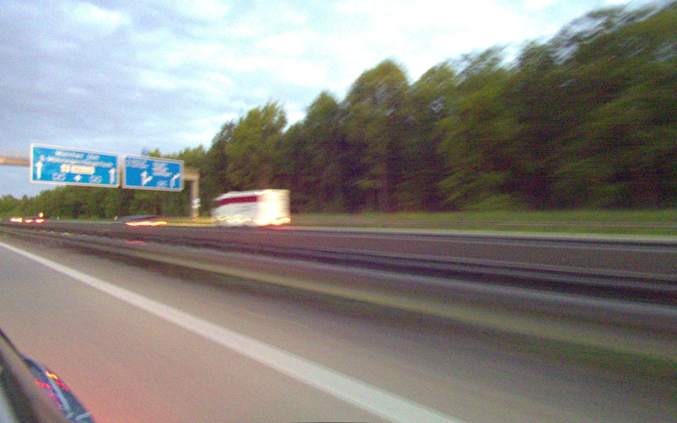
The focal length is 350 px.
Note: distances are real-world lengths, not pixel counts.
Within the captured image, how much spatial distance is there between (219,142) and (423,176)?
40.4m

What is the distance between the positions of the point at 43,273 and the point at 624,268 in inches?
465

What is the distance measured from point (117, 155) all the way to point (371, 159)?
1390 inches

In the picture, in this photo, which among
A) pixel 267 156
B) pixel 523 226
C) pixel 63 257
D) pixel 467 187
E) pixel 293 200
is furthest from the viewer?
pixel 267 156

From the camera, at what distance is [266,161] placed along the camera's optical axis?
61299 mm

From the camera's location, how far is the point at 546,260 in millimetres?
2991

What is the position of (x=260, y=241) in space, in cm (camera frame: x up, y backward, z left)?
(-50, -573, 119)

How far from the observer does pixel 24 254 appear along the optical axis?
557 inches

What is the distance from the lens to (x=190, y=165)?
76.8 metres

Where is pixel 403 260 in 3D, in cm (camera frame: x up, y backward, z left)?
(-85, -610, -122)

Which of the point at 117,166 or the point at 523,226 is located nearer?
the point at 523,226

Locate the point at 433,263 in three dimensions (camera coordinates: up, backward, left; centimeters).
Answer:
(-80, -545, -156)

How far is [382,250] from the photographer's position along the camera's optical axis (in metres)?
4.21

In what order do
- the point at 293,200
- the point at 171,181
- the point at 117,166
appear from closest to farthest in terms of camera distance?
1. the point at 293,200
2. the point at 117,166
3. the point at 171,181

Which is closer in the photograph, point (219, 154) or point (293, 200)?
point (293, 200)

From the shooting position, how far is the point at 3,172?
39.3 metres

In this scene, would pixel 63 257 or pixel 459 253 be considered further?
pixel 63 257

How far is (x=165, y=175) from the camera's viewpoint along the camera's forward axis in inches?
2038

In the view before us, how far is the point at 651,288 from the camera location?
377cm

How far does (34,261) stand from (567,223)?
31.3 m

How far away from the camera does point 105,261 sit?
11.6 meters

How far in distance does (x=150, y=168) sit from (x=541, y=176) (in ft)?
170

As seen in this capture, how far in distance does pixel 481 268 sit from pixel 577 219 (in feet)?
88.9
